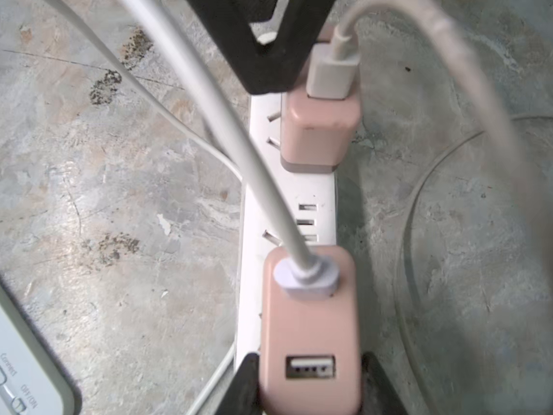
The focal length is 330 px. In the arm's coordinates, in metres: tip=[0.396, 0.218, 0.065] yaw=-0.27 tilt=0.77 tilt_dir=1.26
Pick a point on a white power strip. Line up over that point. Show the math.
White power strip: at (311, 210)
Going straight down, the gripper lands at: (304, 371)
Gap right in the picture: about 0.004 m
Gap up in the picture: about 0.051 m
Picture right, in the arm's axes = (cos(yaw), sin(yaw)) = (cos(-0.27), sin(-0.27)) = (0.964, -0.267)
Picture up, in the arm's axes = (-sin(yaw), cos(yaw)) = (0.267, 0.964)
Move = gap right * picture right + gap up * picture up = 0.004 * (0.964, -0.267) + 0.051 * (0.267, 0.964) = (0.017, 0.048) m
Goal = tip + move = (0.396, 0.218) + (0.017, 0.048) = (0.413, 0.266) m
Distance to move = sqrt(0.017^2 + 0.048^2) = 0.051 m
Already lined up (within 0.02 m)? 0.051 >= 0.02, so no
